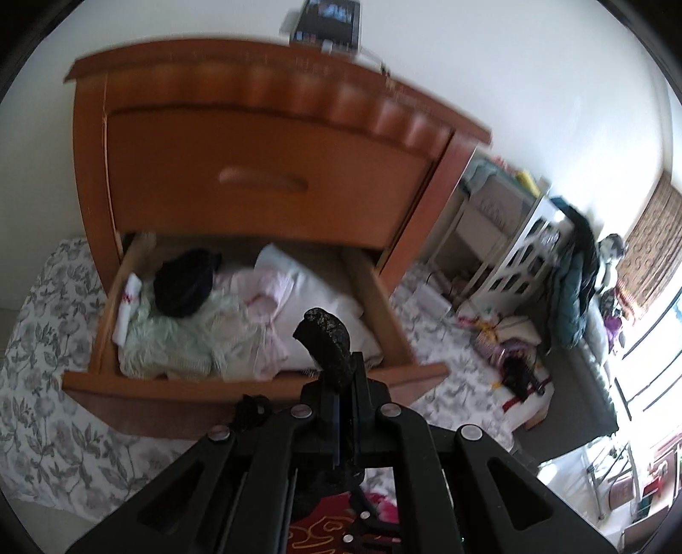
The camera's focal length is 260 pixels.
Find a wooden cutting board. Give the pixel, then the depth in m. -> This photo doesn't show any wooden cutting board.
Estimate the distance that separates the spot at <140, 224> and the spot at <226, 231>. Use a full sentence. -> The spot at <140, 224> and the spot at <226, 231> are 0.113 meters apart.
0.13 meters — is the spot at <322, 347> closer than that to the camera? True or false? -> True
